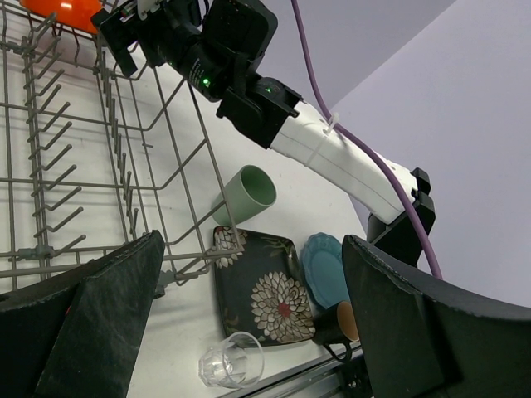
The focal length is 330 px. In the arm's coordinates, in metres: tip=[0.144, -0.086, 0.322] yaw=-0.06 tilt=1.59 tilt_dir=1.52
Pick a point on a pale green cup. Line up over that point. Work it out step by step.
Pale green cup: pixel (247, 203)
Going straight down, the gripper lands at: (61, 368)
Error right in the image ≈ 0.155 m
Error up in the image ≈ 0.249 m
Image right, in the arm's axes = (cos(yaw), sin(yaw)) = (cos(-0.06), sin(-0.06)) = (0.998, -0.060)
Image up, in the arm's axes = (-sin(yaw), cos(yaw)) = (0.060, 0.998)
Move = error right * image right + error up * image up = 0.155 * (0.998, -0.060) + 0.249 * (0.060, 0.998) = (0.170, 0.239) m
Target = tip + move = (0.144, -0.086) + (0.170, 0.239) = (0.314, 0.153) m
Distance to move = sqrt(0.170^2 + 0.239^2) = 0.293 m
Lined up already (within 0.02 m)? 0.293 >= 0.02, so no
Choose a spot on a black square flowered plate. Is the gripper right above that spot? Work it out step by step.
Black square flowered plate: pixel (262, 302)
Going straight down, the gripper lands at: (61, 368)
Error right in the image ≈ 0.257 m
Error up in the image ≈ 0.143 m
Image right, in the arm's axes = (cos(yaw), sin(yaw)) = (cos(-0.06), sin(-0.06)) = (0.998, -0.060)
Image up, in the arm's axes = (-sin(yaw), cos(yaw)) = (0.060, 0.998)
Move = error right * image right + error up * image up = 0.257 * (0.998, -0.060) + 0.143 * (0.060, 0.998) = (0.265, 0.127) m
Target = tip + move = (0.144, -0.086) + (0.265, 0.127) = (0.409, 0.041) m
Distance to move = sqrt(0.265^2 + 0.127^2) = 0.294 m
Lined up (within 0.02 m)? 0.294 >= 0.02, so no
